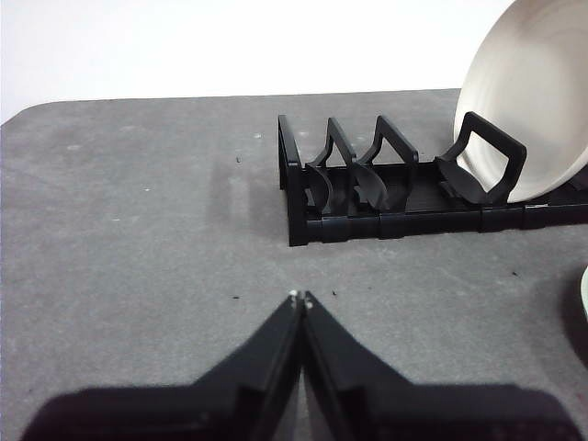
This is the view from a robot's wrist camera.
Going by depth from the camera, is the surface at (171, 265) the nearer one relative to the surface at (36, 190)? Yes or no?
yes
Is the distance from the camera to the surface at (528, 26) smaller than the distance from the camera to the surface at (70, 390)? Yes or no?
no
What depth would a depth sensor at the camera report for the surface at (251, 151) (cm)? Roughly is fine. Digits only.
53
Camera distance of the surface at (59, 93) (cm)? Roughly is fine. Digits only.
68
